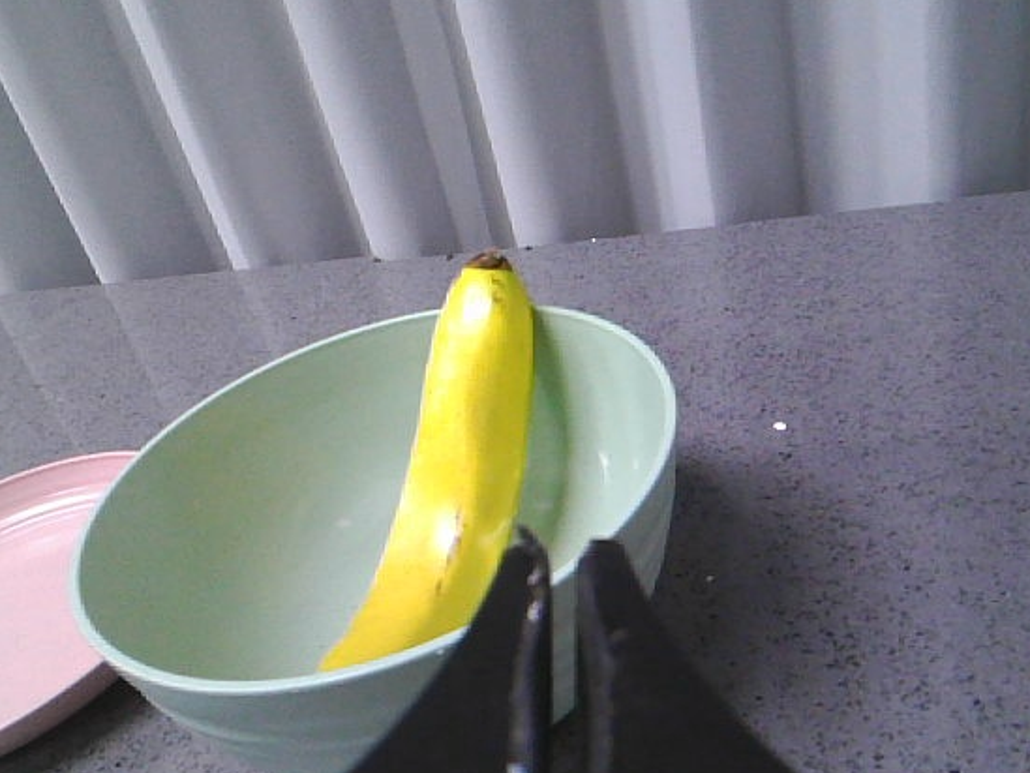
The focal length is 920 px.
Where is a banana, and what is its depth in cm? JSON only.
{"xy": [456, 509], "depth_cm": 33.2}
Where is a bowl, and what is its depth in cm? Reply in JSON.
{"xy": [227, 556], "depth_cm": 35.0}
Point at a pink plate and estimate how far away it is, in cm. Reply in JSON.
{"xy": [19, 668], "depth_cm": 39.2}
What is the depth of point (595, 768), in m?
0.081
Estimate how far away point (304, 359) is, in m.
0.381
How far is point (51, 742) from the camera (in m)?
0.353
